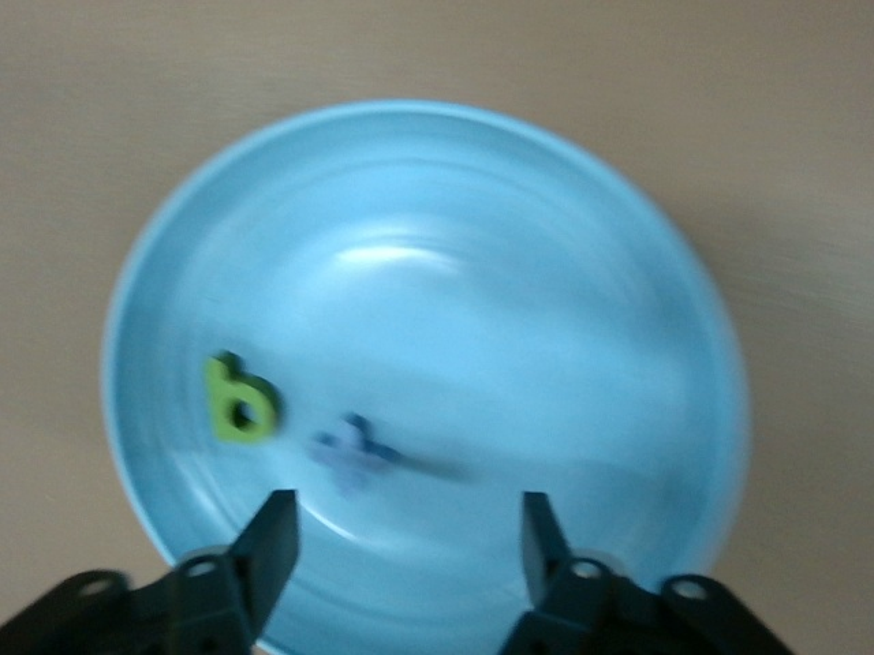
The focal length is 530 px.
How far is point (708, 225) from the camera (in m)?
0.164
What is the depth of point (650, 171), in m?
0.163
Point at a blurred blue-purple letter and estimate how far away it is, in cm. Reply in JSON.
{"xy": [359, 453], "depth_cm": 19.1}
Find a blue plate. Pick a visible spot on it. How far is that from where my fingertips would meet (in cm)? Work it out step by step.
Where the fingertips would meet: at (408, 533), depth ≈ 16.4 cm
Blue plate: at (478, 273), depth ≈ 17.1 cm
Ahead = object depth − fingertip depth = 17.1 − 16.4 = 0.7 cm
Right of the fingertips ≈ 2.2 cm
Down from the fingertips ≈ -8.2 cm
Straight-line distance = √(ahead² + right² + down²) = √(0.7² + 2.2² + (-8.2)²) = 8.5 cm
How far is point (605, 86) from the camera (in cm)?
15.9
